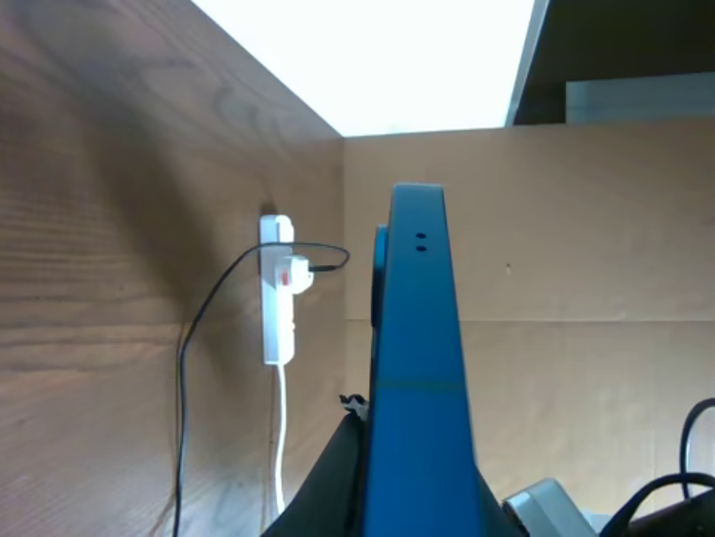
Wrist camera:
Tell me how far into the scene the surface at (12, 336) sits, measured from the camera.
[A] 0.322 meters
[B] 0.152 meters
[A]
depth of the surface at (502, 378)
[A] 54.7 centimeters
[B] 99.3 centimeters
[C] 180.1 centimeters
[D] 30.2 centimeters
[B]
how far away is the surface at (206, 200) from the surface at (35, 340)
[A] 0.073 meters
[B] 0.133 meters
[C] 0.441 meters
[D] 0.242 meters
[D]
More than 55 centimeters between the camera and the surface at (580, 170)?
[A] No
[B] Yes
[B]
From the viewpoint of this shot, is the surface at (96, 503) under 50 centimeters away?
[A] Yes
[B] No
[A]
